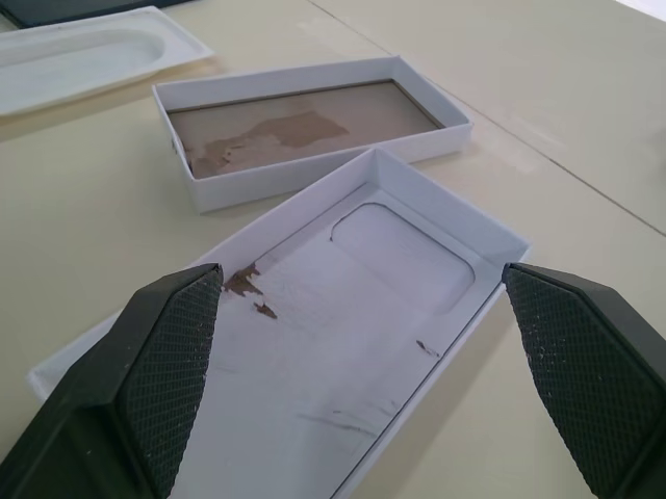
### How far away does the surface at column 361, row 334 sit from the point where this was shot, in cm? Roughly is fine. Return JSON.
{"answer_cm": 21}

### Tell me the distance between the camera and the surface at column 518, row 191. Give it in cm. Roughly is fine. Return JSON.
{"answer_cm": 30}

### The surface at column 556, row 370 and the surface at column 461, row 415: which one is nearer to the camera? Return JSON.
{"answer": "surface at column 556, row 370"}

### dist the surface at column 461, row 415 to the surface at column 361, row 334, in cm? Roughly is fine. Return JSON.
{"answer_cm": 6}

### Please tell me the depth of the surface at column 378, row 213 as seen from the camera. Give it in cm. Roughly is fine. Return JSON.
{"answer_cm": 27}

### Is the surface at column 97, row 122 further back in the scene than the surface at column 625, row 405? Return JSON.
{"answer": true}

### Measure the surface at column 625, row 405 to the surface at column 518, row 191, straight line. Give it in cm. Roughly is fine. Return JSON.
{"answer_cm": 27}

